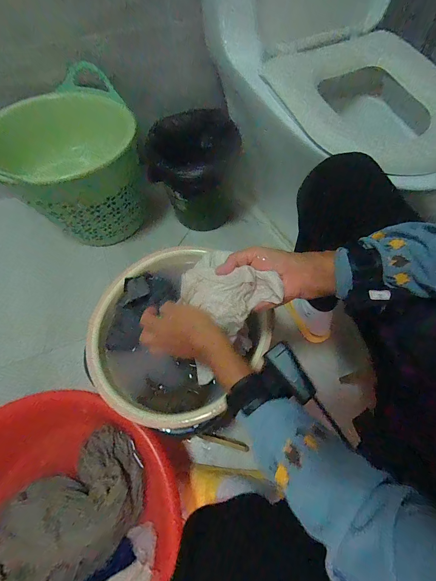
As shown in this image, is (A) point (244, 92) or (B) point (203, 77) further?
(B) point (203, 77)

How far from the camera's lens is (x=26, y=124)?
79.0 centimetres

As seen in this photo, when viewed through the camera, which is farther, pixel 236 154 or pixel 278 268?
pixel 236 154

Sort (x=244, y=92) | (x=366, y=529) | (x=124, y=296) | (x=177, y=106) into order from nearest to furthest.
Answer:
(x=366, y=529), (x=124, y=296), (x=244, y=92), (x=177, y=106)

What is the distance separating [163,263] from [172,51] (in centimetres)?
60.8

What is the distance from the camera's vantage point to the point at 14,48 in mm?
810

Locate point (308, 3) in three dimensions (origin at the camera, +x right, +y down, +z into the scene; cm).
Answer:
(19.0, -59.6, 54.8)

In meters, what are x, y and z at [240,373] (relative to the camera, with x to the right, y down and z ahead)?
(0.028, 0.096, 0.315)

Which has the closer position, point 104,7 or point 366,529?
point 366,529

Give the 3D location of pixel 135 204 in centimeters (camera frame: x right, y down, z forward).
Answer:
(-23.4, -25.1, 81.9)

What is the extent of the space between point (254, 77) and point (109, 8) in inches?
16.75

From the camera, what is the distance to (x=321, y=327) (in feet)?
2.291

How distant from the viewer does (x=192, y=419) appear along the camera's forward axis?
0.459 meters

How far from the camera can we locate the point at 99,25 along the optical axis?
0.749m

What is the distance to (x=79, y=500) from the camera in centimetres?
58.7

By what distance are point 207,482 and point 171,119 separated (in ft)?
2.983

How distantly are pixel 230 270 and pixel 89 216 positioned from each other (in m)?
0.595

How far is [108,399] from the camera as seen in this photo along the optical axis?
0.483 meters

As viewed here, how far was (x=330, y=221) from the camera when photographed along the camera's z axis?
442 mm

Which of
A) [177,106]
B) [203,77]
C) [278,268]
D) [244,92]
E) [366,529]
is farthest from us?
[177,106]

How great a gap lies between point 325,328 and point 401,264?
41.8 centimetres

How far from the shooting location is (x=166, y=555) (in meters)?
0.574

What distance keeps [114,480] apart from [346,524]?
1.761 ft
